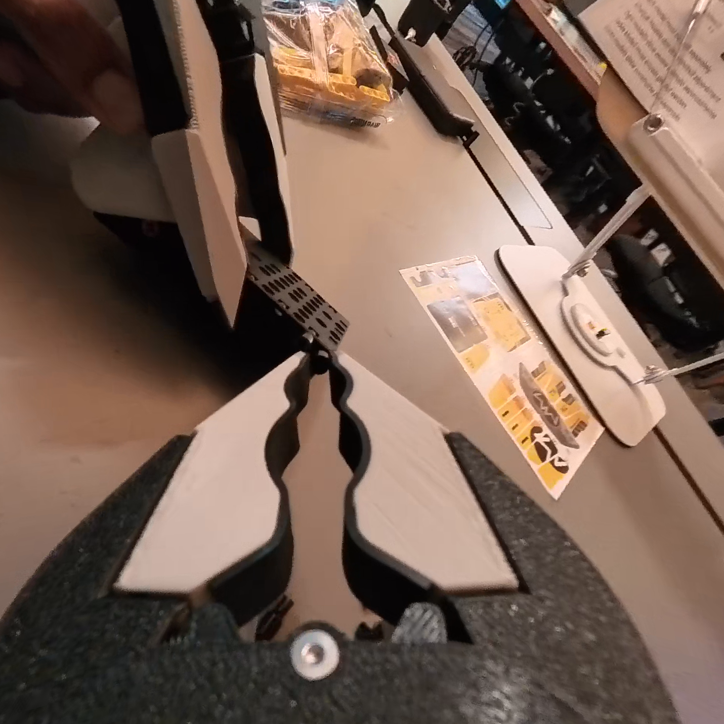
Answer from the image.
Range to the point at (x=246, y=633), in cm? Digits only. 5.3
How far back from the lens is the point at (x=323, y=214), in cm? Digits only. 28.8
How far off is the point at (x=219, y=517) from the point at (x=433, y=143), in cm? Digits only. 49.7
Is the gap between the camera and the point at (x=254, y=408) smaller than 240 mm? Yes.
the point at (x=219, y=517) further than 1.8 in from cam Yes.
